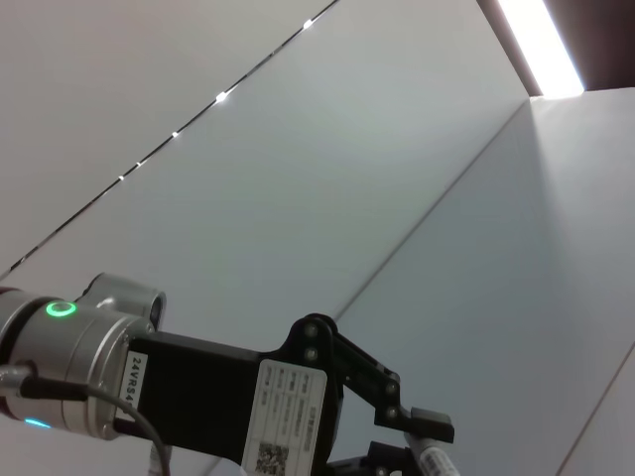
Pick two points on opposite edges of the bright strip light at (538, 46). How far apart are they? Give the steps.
Actual size: about 21.7 cm
Endpoints: (523, 54), (559, 37)
Apparent size = sqrt((559 - 523)^2 + (54 - 37)^2) = 40 px
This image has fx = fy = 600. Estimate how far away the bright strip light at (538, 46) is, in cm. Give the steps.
Depth = focal length * actual size / apparent size = 600 * 21.7 / 40 = 325.5 cm
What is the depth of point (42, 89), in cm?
67.6
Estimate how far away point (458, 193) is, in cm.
102.6
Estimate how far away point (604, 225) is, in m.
0.780
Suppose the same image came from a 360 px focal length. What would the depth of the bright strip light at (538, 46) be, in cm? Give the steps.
Depth = focal length * actual size / apparent size = 360 * 21.7 / 40 = 195.3 cm
